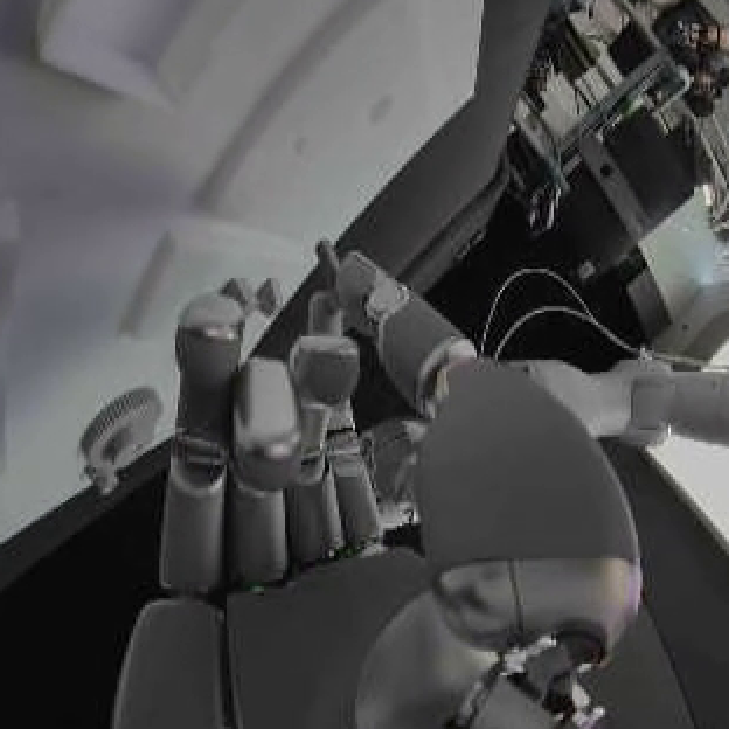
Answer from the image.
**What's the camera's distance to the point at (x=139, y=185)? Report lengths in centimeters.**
8.5 cm.

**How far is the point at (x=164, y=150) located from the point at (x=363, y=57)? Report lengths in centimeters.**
8.5 cm.

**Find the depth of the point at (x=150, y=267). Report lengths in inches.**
4.7 in.

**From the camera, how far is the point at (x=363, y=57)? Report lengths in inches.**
4.4 in.

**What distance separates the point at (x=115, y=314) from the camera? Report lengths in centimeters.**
11.7 cm.

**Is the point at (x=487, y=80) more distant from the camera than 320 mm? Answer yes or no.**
No.

